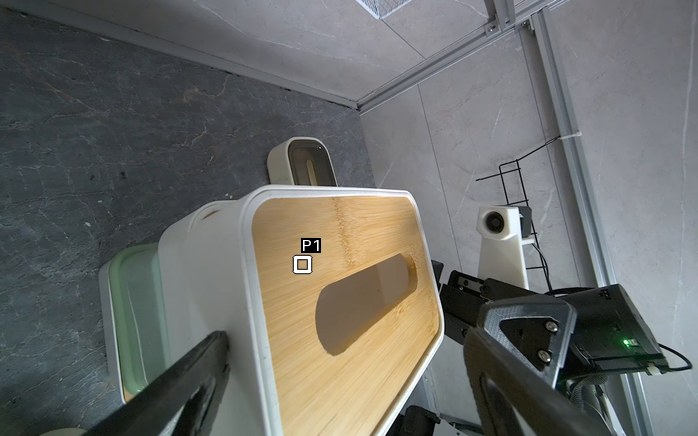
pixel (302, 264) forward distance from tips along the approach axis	1 inch.
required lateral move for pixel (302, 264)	Left.
